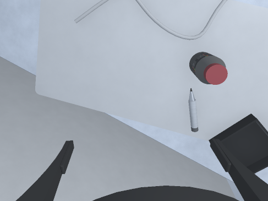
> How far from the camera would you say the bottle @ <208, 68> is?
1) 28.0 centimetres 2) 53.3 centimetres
1
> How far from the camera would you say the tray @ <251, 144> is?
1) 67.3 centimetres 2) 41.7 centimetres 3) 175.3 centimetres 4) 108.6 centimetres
2
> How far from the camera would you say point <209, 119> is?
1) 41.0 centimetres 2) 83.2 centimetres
1
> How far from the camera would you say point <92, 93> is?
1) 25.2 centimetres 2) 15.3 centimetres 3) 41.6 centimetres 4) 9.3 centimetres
3
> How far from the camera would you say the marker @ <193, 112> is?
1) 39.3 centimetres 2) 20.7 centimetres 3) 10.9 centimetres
1
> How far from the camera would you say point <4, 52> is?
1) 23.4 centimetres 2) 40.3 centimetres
2
